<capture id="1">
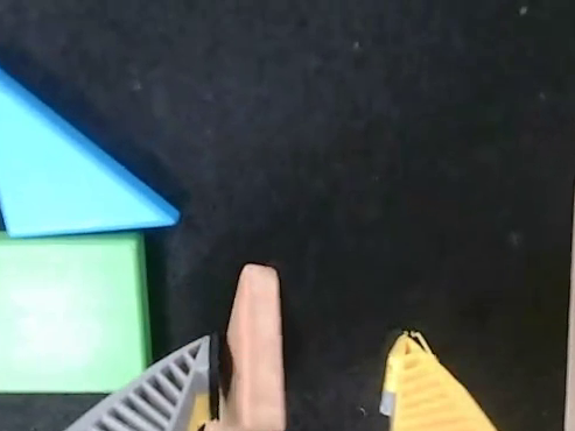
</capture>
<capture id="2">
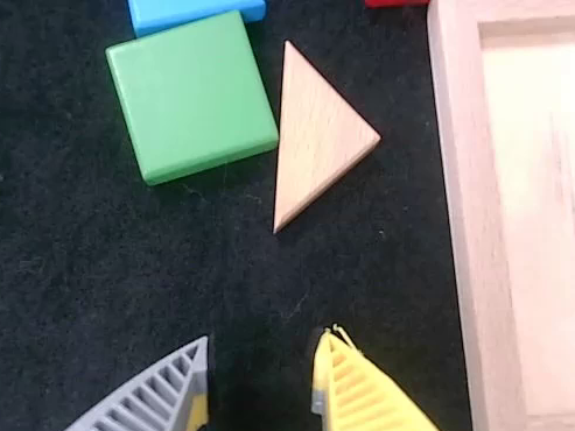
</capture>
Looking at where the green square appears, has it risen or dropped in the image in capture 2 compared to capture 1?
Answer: risen
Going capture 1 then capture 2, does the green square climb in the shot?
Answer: yes
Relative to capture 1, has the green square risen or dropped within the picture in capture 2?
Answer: risen
